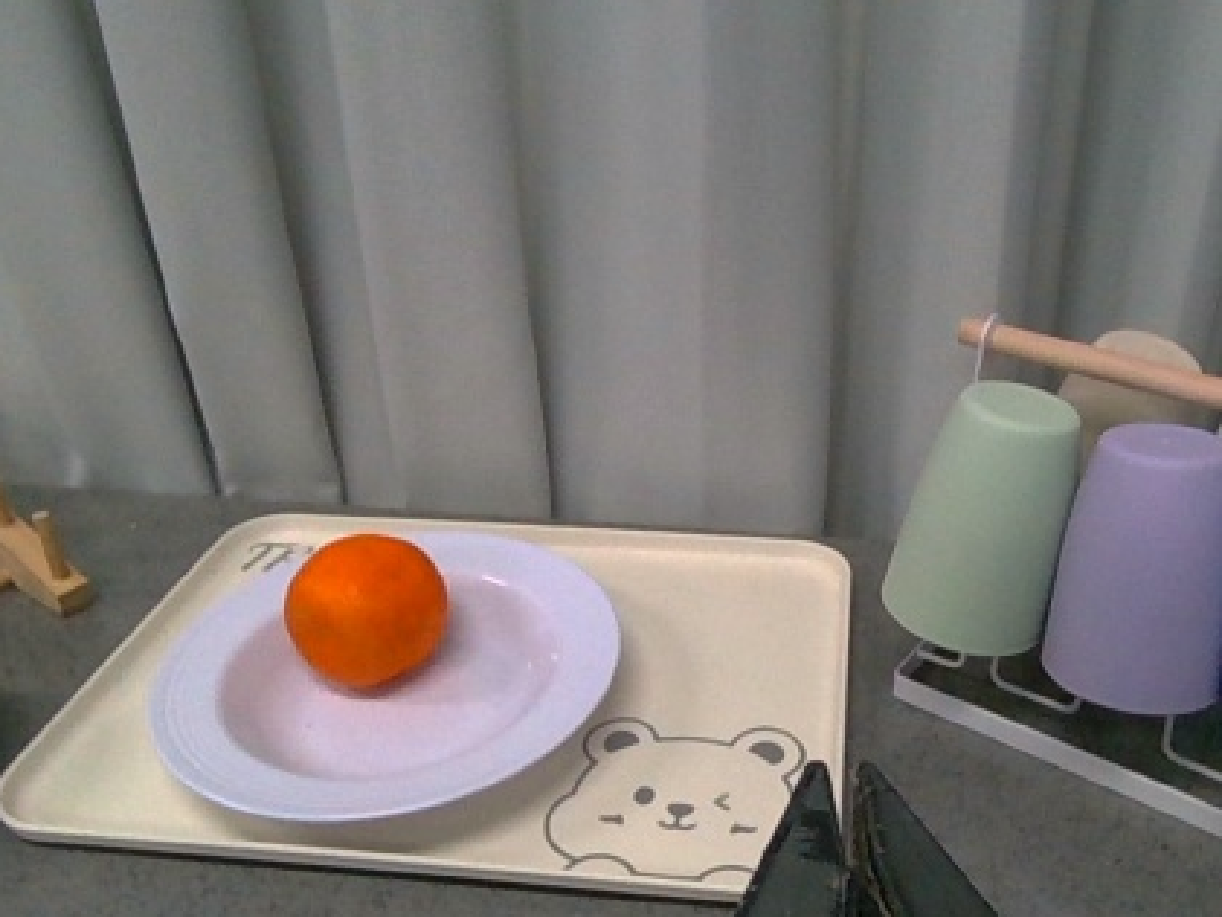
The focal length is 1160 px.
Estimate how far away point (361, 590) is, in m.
0.553
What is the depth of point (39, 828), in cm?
49.3
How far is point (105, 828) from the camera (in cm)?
50.4
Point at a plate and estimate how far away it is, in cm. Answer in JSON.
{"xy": [285, 747], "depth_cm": 54.8}
